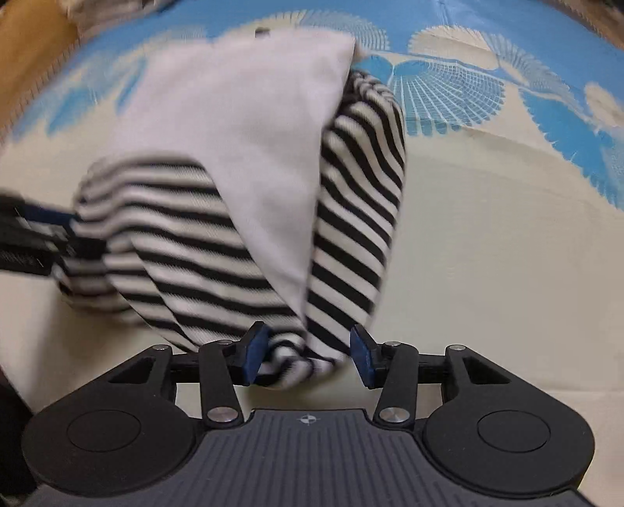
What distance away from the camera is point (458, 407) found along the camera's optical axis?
0.055m

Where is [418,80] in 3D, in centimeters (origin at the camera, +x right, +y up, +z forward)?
(12.7, 20.9, 27.3)

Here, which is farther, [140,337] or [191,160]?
[140,337]

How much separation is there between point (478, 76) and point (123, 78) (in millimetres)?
594

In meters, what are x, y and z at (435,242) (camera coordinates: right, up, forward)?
(0.093, 0.015, 0.199)

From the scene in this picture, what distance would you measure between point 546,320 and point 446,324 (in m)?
0.092

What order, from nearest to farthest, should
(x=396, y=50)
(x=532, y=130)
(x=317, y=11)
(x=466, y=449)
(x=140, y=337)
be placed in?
(x=466, y=449), (x=140, y=337), (x=532, y=130), (x=396, y=50), (x=317, y=11)

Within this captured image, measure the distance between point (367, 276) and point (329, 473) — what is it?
15.0cm

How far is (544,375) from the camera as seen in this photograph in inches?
5.94

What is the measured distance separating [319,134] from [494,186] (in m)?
0.163

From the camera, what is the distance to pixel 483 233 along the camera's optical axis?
0.647 feet

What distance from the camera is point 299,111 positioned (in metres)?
0.168

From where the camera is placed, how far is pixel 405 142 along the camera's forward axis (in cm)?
23.7

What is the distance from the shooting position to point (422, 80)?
27.3 cm

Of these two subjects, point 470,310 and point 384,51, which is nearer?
point 470,310

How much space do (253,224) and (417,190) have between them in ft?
0.448

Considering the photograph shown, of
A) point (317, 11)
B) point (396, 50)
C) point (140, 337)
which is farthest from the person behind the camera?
point (317, 11)

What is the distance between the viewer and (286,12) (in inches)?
15.54

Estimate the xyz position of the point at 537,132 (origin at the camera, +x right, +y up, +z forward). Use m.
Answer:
(0.257, 0.145, 0.228)

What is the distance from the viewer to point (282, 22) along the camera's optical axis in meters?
0.375

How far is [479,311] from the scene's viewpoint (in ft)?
0.577

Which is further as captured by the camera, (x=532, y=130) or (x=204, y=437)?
(x=532, y=130)

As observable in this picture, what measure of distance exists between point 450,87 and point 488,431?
34.7 centimetres
